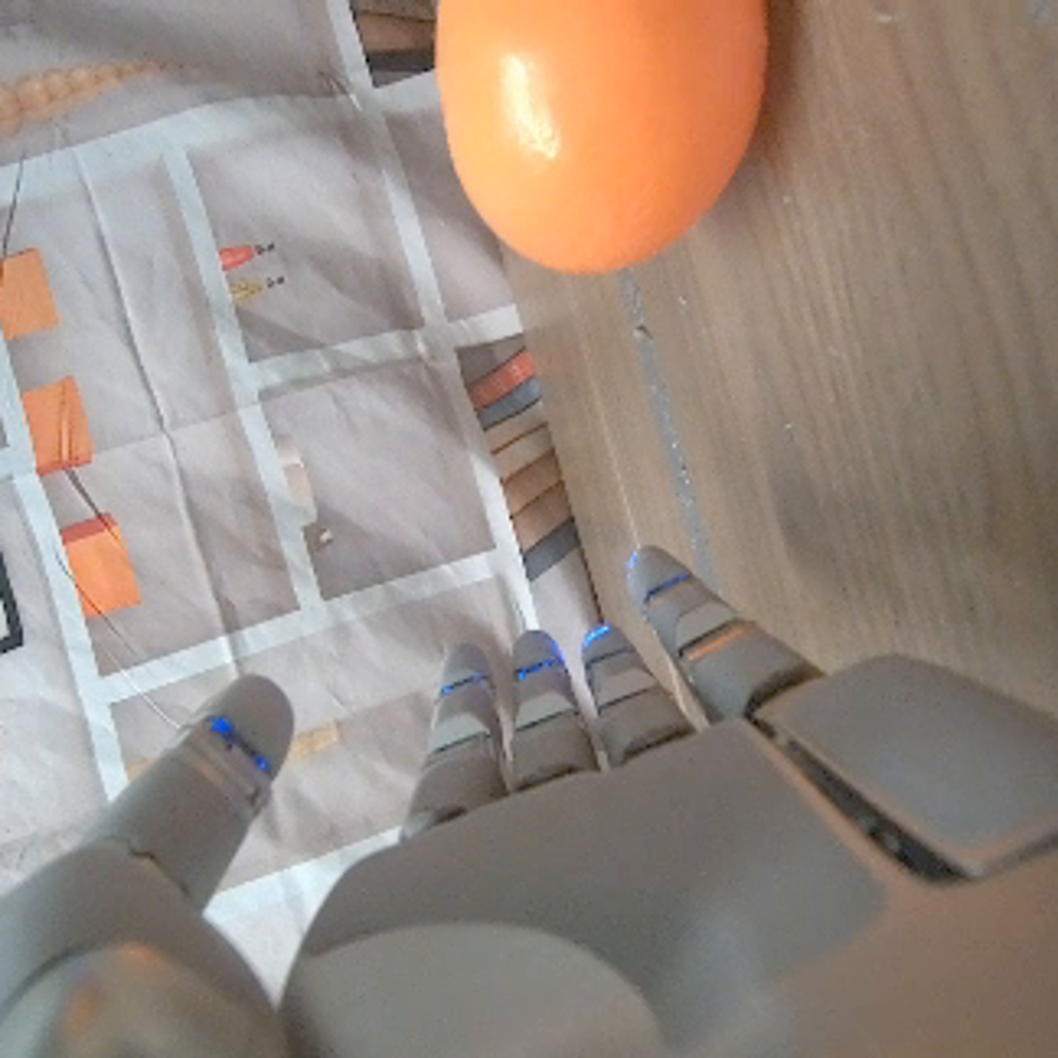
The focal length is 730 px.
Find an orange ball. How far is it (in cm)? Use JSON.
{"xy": [599, 86], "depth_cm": 13.9}
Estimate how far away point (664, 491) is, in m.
0.317
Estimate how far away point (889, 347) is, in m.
0.150
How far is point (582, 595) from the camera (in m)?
0.535
